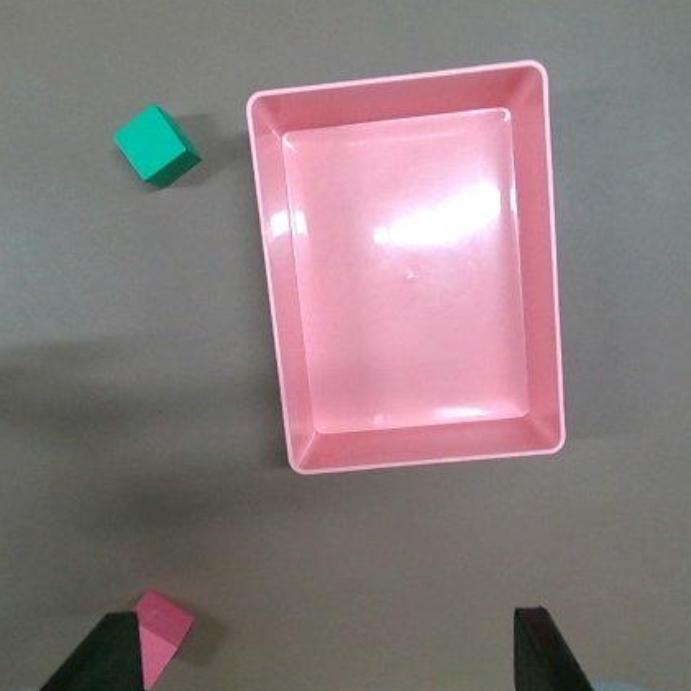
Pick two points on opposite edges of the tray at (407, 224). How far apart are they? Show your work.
Physical size: about 32.5 cm
Opposite edges: (395, 78), (430, 462)
Size in the image = sqrt((430 - 395)^2 + (462 - 78)^2) = 386 px
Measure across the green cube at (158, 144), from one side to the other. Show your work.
Physical size: about 5.2 cm
Opposite edges: (133, 164), (179, 130)
Size in the image = sqrt((179 - 133)^2 + (164 - 130)^2) = 57 px
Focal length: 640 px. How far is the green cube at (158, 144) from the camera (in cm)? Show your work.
Depth = focal length * physical size / size in the image = 640 * 5.2 / 57 = 58.4 cm
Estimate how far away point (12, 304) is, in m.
0.644
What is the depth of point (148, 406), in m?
0.659
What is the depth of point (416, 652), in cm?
69.9
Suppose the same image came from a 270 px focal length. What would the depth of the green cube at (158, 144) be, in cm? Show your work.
Depth = focal length * physical size / size in the image = 270 * 5.2 / 57 = 24.6 cm
